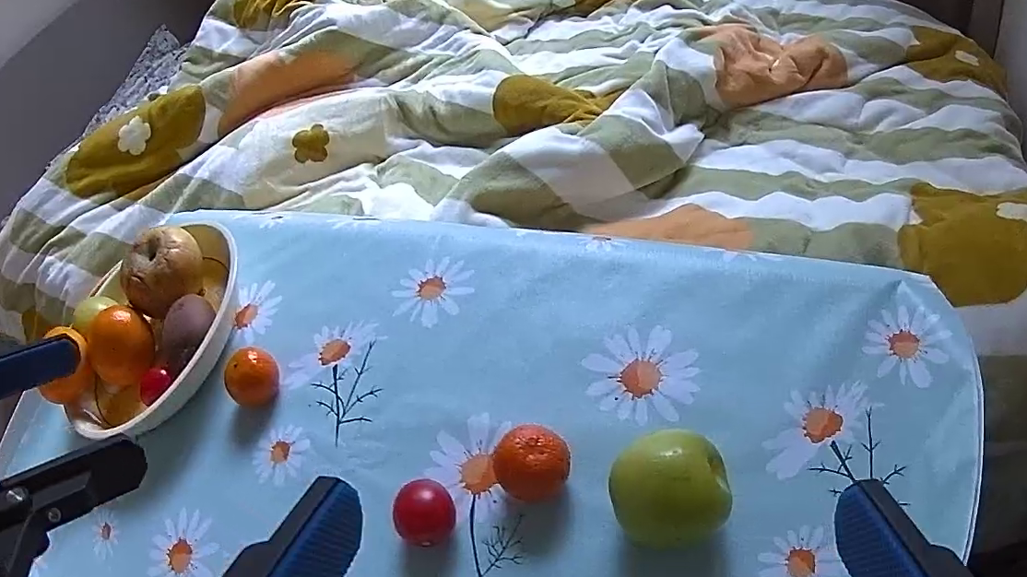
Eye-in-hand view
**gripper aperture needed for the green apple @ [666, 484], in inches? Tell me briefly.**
The estimated width of the green apple @ [666, 484] is 1.9 inches.

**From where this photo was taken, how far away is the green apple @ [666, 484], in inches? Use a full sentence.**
The distance from the camera to the green apple @ [666, 484] is 8.6 inches.

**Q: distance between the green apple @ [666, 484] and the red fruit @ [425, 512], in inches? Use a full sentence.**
A string stretched from the green apple @ [666, 484] to the red fruit @ [425, 512] would measure 4.4 inches.

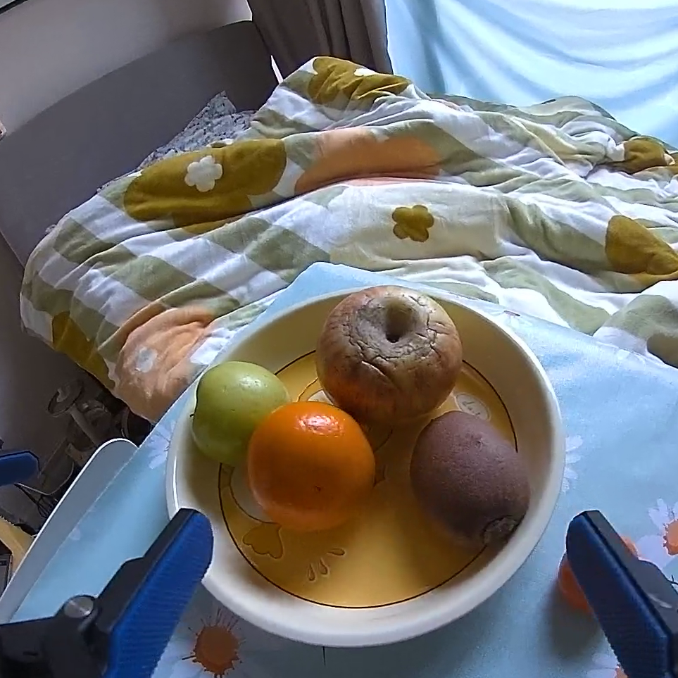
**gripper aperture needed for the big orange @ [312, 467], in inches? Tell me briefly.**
The estimated width of the big orange @ [312, 467] is 2.2 inches.

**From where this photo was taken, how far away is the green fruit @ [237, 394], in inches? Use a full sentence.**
The distance from the camera to the green fruit @ [237, 394] is 8.0 inches.

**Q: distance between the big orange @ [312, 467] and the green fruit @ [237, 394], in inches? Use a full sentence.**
A string stretched from the big orange @ [312, 467] to the green fruit @ [237, 394] would measure 2.4 inches.

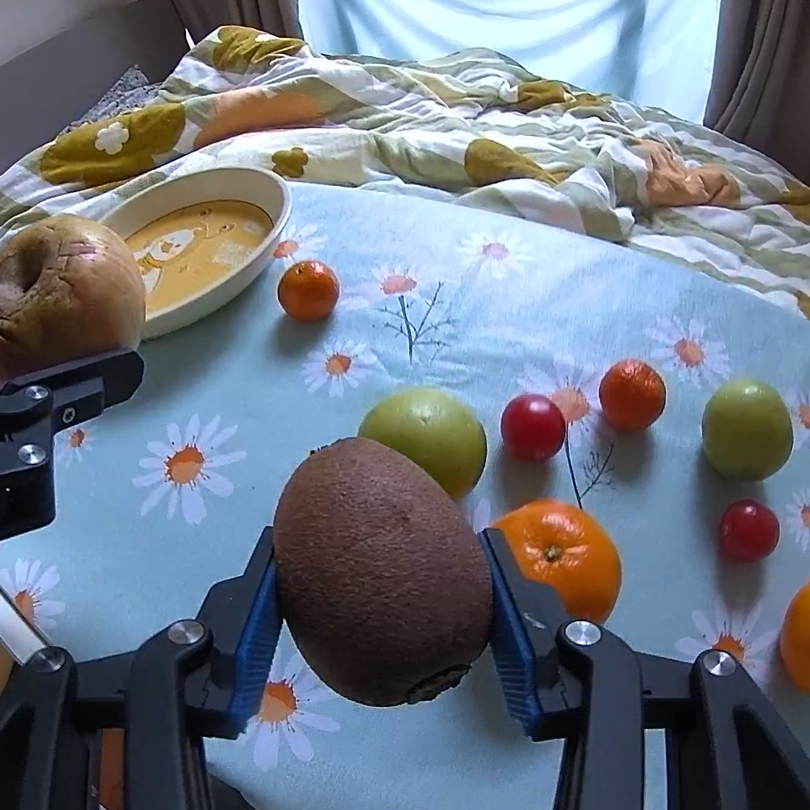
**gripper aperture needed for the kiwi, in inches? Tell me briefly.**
The estimated width of the kiwi is 1.8 inches.

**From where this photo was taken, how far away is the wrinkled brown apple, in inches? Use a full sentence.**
The distance from the camera to the wrinkled brown apple is 4.7 inches.

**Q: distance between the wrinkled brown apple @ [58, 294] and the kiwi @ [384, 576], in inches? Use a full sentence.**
A string stretched from the wrinkled brown apple @ [58, 294] to the kiwi @ [384, 576] would measure 4.8 inches.

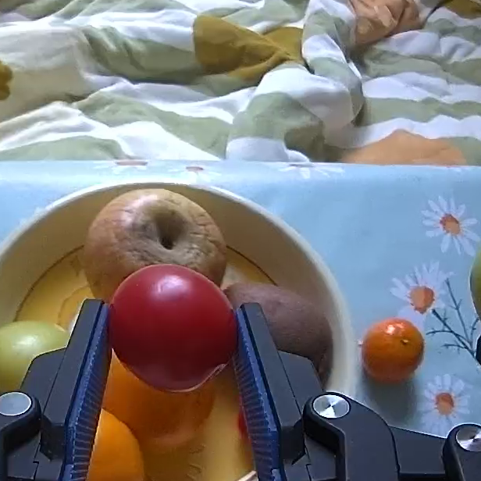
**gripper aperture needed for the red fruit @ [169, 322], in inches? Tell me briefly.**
The estimated width of the red fruit @ [169, 322] is 1.3 inches.

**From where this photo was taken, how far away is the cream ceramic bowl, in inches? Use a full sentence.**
The distance from the camera to the cream ceramic bowl is 11.0 inches.

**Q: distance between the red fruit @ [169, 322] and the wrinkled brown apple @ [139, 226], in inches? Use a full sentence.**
A string stretched from the red fruit @ [169, 322] to the wrinkled brown apple @ [139, 226] would measure 4.6 inches.

